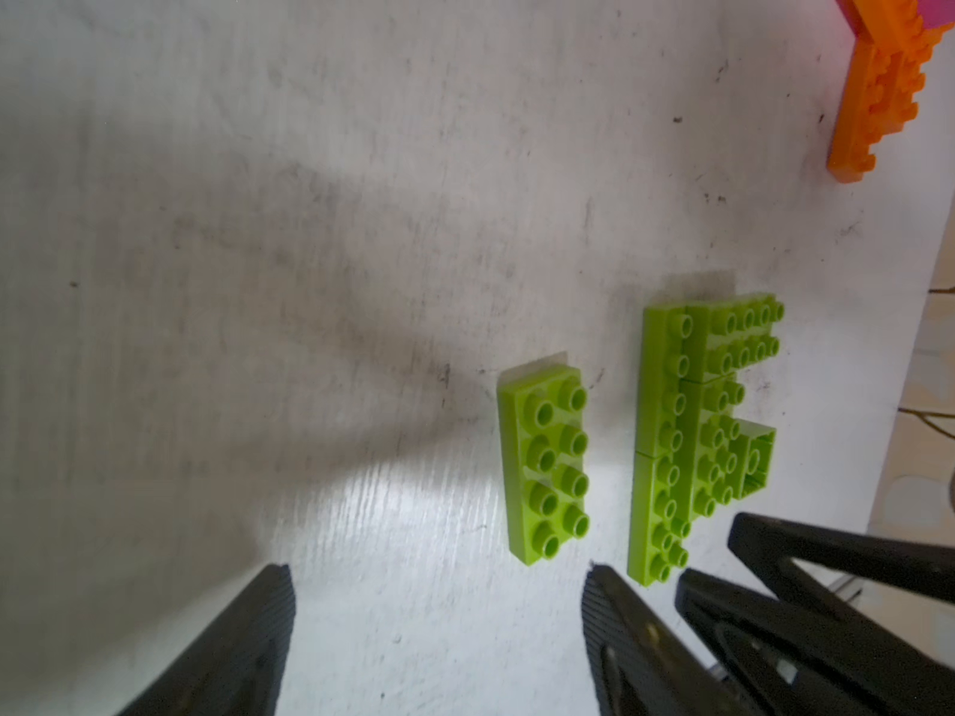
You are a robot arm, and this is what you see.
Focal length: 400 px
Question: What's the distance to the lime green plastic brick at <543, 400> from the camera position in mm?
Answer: The estimated depth of the lime green plastic brick at <543, 400> from the camera is 129 mm.

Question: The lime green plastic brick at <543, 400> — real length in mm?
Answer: The span of the lime green plastic brick at <543, 400> along its longest direction is 63 mm.

